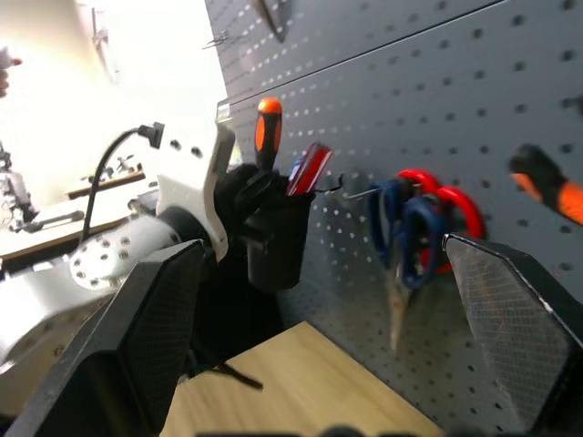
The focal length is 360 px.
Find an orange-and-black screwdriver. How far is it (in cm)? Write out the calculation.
Pixel: (268, 131)
Edges: (255, 133), (280, 134)
Span in the image = sqrt((280 - 255)^2 + (134 - 133)^2) = 25 px
True span ≈ 2.2 cm
Depth = focal length * true span / span in the image = 360 * 2.2 / 25 = 31.7 cm
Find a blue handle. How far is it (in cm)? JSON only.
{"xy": [420, 211], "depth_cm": 26.7}
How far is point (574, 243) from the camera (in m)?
0.20
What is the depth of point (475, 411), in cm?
32.9
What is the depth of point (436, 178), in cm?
27.2
